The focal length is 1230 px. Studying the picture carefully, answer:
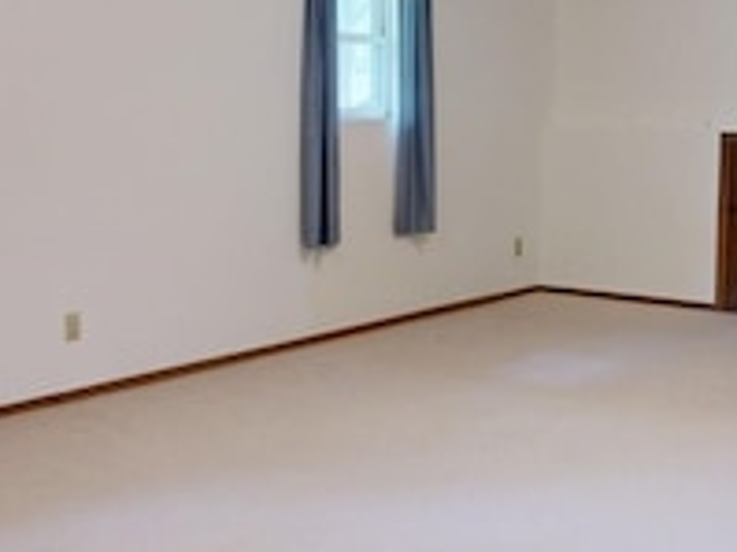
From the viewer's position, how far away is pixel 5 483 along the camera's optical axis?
3.86m

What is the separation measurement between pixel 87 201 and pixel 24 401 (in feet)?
2.70

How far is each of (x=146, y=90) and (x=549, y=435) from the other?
2.17m

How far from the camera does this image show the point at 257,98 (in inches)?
220

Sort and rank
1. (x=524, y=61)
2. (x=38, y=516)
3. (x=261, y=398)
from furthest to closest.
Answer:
1. (x=524, y=61)
2. (x=261, y=398)
3. (x=38, y=516)

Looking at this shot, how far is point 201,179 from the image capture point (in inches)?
212

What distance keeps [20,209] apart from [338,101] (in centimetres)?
191

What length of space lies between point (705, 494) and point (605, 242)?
3797 millimetres

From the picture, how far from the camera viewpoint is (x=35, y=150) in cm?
469

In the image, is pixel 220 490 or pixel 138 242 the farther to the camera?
pixel 138 242

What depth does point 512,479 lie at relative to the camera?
3928 mm

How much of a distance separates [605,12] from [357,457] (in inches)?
163

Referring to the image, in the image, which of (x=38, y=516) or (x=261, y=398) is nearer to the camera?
(x=38, y=516)

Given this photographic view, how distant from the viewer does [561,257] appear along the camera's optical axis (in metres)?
7.63

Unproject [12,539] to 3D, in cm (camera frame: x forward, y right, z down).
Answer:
(337, -97, 71)

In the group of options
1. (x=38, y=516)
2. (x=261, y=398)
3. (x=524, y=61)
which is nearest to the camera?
(x=38, y=516)

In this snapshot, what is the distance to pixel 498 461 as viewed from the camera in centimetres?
413

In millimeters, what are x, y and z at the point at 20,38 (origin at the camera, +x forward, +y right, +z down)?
(4586, -1312, -894)

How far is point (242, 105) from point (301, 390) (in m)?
1.34

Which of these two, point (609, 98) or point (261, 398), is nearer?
point (261, 398)

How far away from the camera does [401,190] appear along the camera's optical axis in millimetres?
6464

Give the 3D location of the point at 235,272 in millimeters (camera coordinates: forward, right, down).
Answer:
(5593, -610, -21)

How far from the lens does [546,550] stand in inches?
130
